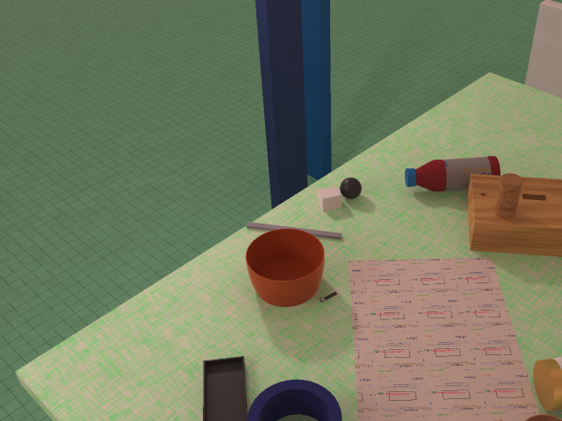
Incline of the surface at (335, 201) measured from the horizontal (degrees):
89
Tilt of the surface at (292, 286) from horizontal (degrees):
88
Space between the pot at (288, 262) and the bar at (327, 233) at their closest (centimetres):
5.7
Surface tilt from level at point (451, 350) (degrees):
0
